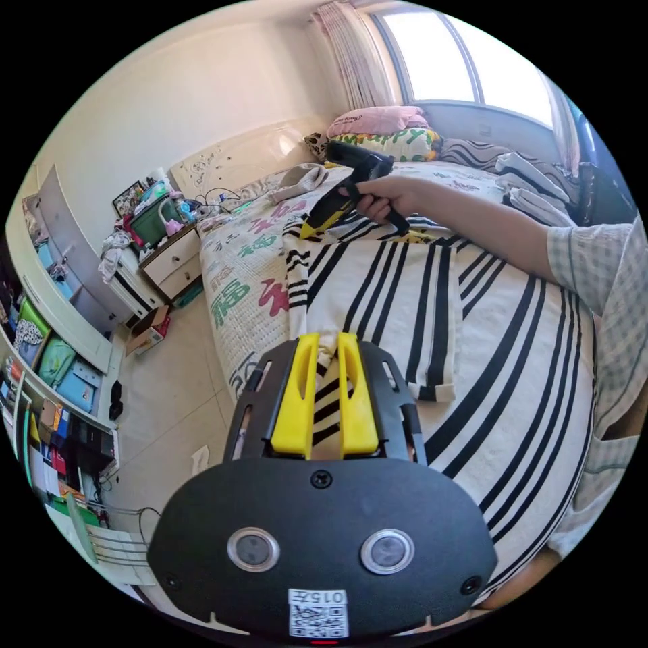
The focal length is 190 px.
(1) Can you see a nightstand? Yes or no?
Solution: Yes.
